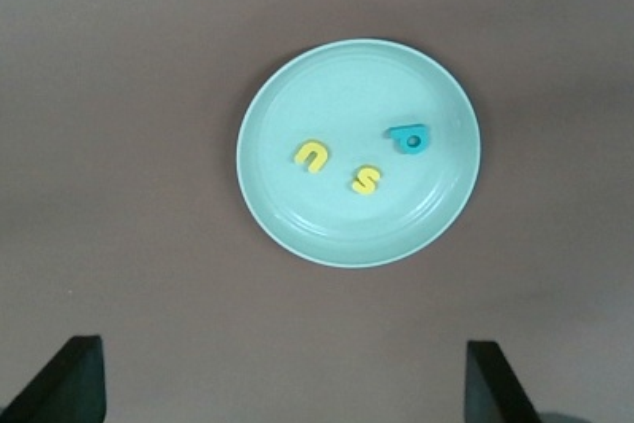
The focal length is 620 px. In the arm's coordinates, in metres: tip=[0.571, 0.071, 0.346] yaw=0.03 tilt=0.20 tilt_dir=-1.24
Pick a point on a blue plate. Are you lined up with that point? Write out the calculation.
Blue plate: at (336, 102)
Spot straight below the gripper: (286, 79)
Gap right in the image ≈ 0.039 m
Gap up in the image ≈ -0.024 m
Image right, in the arm's axes = (cos(yaw), sin(yaw)) = (cos(0.03), sin(0.03)) = (1.000, 0.030)
Image up, in the arm's axes = (-sin(yaw), cos(yaw)) = (-0.030, 1.000)
Move = gap right * image right + gap up * image up = 0.039 * (1.000, 0.030) + (-0.024) * (-0.030, 1.000) = (0.040, -0.023) m
Goal = tip + move = (0.571, 0.071) + (0.040, -0.023) = (0.611, 0.048) m
Distance to move = sqrt(0.040^2 + (-0.023)^2) = 0.046 m
Lined up (within 0.02 m)? 0.046 >= 0.02, so no
